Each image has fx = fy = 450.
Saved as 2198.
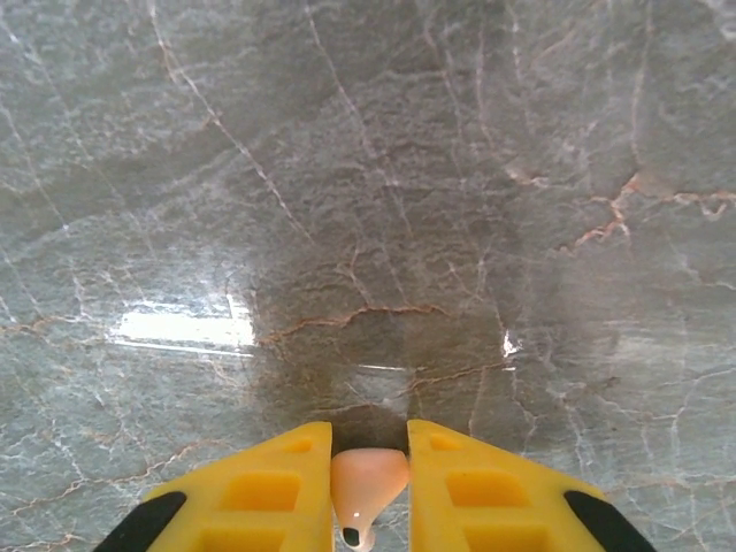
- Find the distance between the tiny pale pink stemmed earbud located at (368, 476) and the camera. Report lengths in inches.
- approx. 3.5 in
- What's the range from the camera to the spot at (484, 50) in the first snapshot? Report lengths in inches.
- approx. 2.4 in
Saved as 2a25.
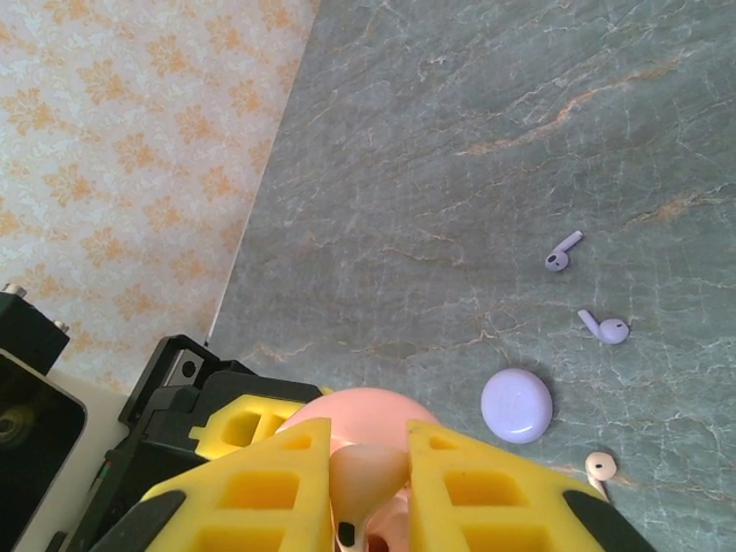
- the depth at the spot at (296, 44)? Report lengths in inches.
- approx. 29.2 in
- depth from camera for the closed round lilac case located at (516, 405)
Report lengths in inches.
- approx. 11.8 in
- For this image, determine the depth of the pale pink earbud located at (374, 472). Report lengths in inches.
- approx. 3.4 in
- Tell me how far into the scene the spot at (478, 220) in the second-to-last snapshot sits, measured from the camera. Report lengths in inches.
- approx. 2.8 in
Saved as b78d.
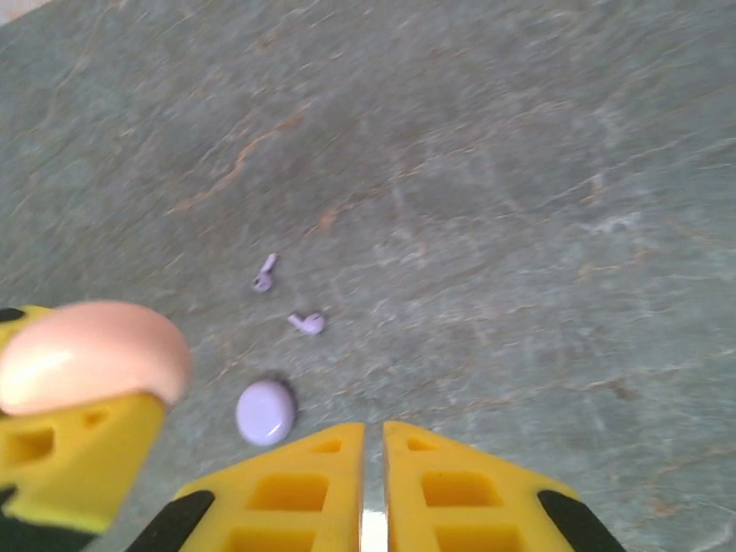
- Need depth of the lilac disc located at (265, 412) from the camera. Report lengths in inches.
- approx. 13.5 in
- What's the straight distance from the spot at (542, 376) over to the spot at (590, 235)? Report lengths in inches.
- approx. 3.7 in
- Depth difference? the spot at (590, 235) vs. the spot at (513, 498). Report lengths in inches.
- approx. 8.6 in
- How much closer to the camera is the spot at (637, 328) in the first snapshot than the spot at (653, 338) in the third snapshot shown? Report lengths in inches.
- 7.1 in
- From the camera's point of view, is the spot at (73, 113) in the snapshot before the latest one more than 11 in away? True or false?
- true
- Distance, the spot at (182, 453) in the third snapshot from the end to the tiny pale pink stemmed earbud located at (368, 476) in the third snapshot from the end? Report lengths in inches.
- approx. 1.6 in
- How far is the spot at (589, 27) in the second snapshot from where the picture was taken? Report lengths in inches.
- approx. 13.6 in
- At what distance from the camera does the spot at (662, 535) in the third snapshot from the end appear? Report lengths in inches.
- approx. 4.1 in
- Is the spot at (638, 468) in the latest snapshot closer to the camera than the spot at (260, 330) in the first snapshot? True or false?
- false
